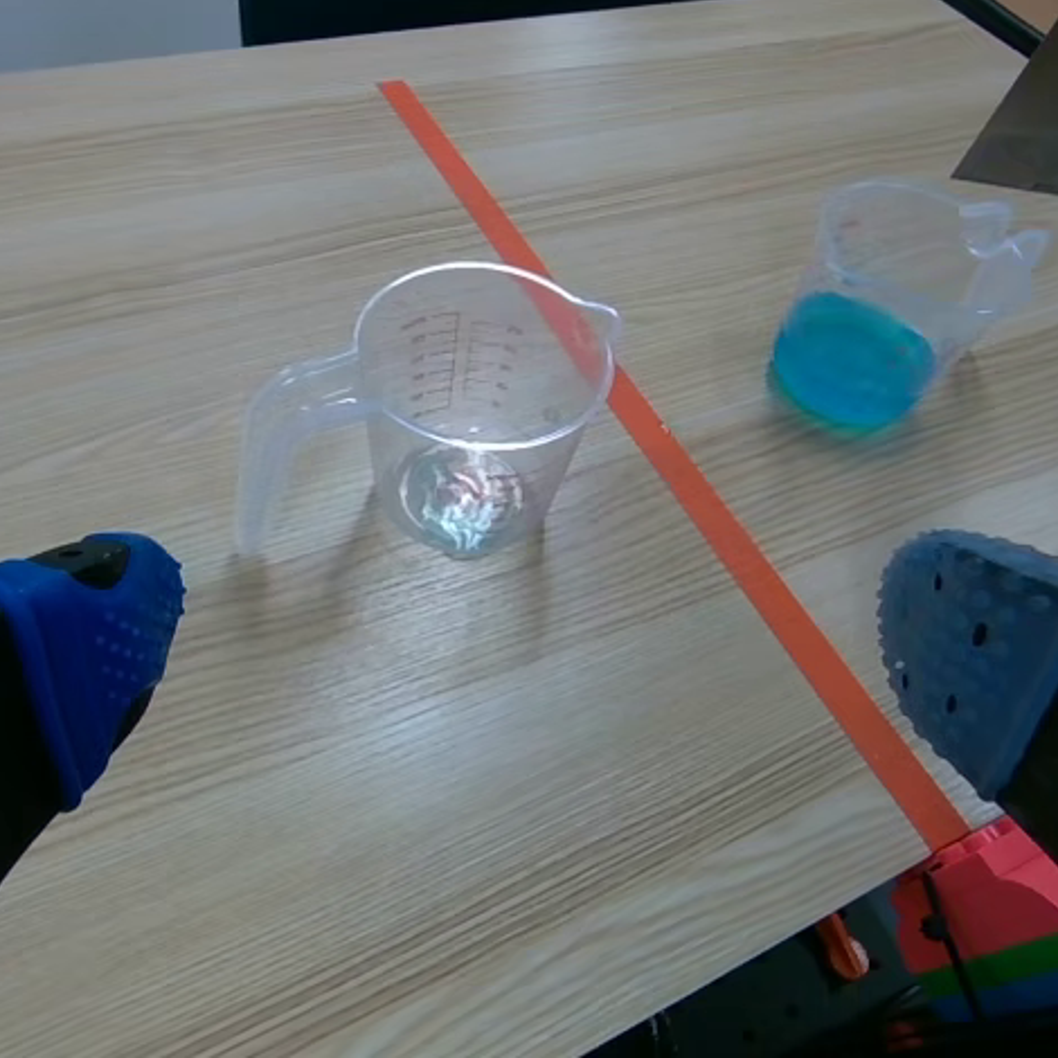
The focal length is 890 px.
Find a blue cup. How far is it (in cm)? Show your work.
Pixel: (883, 316)
Opposite edges: (864, 428), (946, 194)
Apparent size = sqrt((946 - 864)**2 + (428 - 194)**2) = 248 px
Actual size ~ 11.3 cm
Depth = focal length * actual size / apparent size = 890 * 11.3 / 248 = 40.6 cm
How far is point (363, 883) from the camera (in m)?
0.29
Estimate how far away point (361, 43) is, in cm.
60.2
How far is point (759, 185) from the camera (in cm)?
55.8
